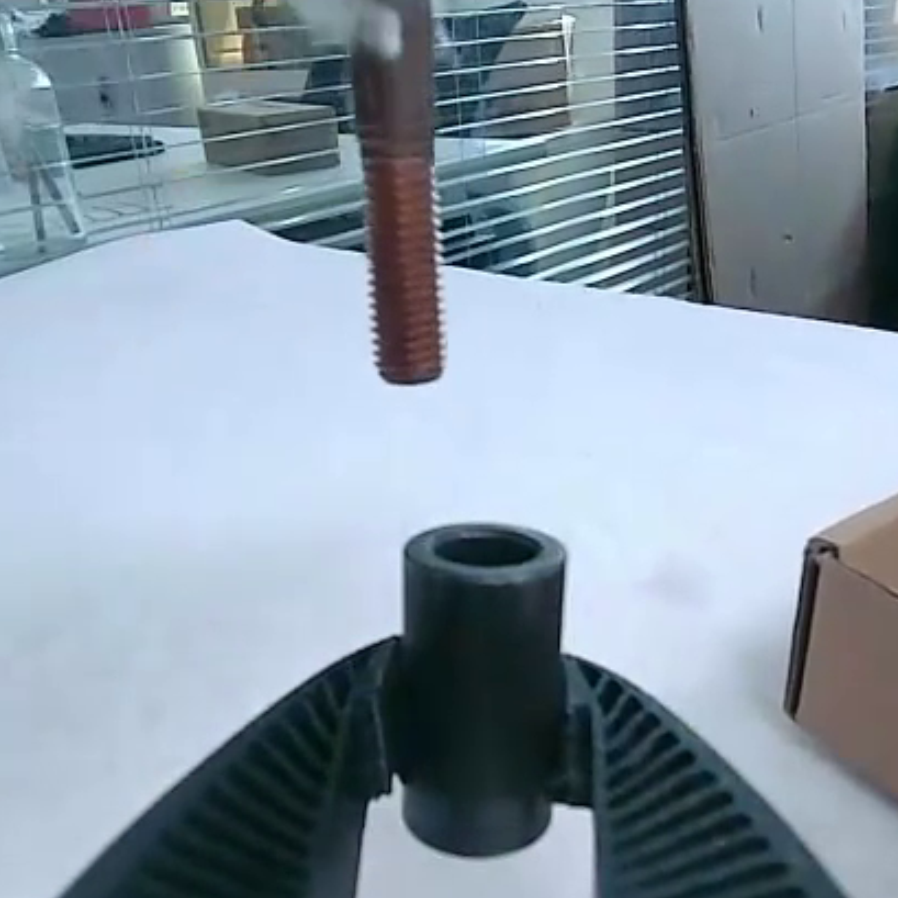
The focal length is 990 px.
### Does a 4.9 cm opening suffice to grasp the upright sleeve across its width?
yes

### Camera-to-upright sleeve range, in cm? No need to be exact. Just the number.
12

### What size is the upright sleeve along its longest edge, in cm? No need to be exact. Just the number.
4

